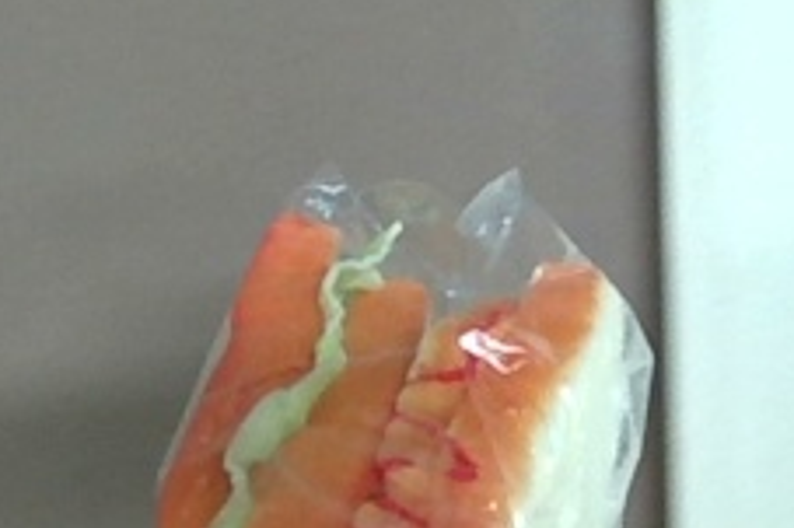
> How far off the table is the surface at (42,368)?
0.0 centimeters
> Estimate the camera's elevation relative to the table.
31.3 centimeters
